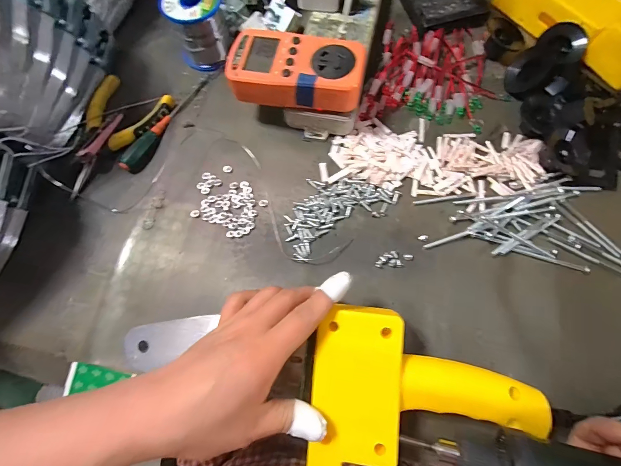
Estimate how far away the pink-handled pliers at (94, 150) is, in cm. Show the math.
Edges: (121, 113), (71, 200)
Actual size parallel to the image plane: about 10.5 cm
Size in the image = sqrt((121 - 71)^2 + (200 - 113)^2) = 100 px
Focal length: about 310 px
Distance = focal length * actual size / size in the image = 310 * 10.5 / 100 = 32.5 cm
